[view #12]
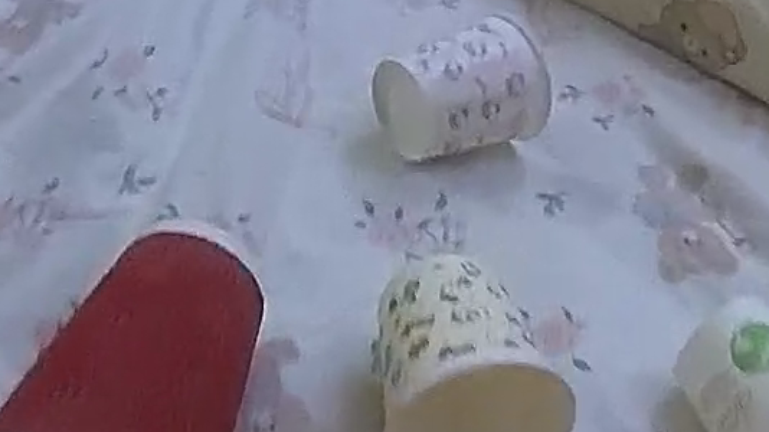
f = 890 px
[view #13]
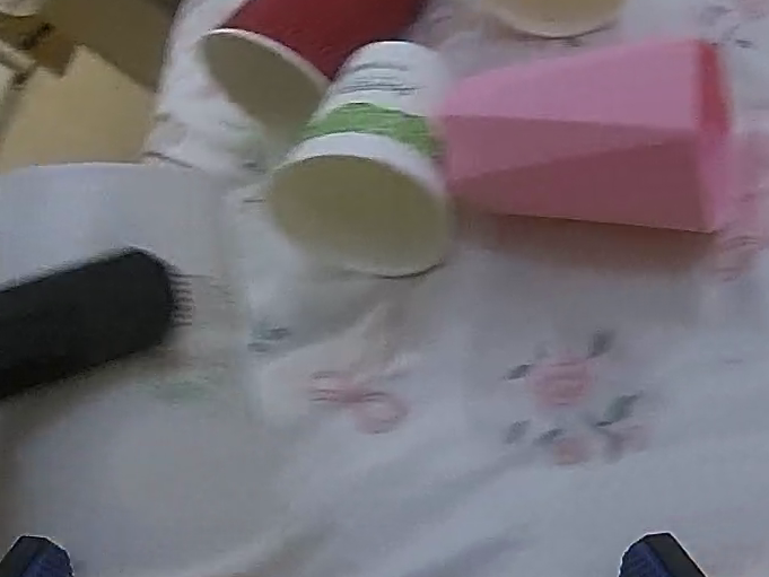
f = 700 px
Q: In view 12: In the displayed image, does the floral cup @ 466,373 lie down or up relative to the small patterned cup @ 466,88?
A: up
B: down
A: B
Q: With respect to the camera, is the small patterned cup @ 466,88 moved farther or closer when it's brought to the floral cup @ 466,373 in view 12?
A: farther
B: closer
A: B
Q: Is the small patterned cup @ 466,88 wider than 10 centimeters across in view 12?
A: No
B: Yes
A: A
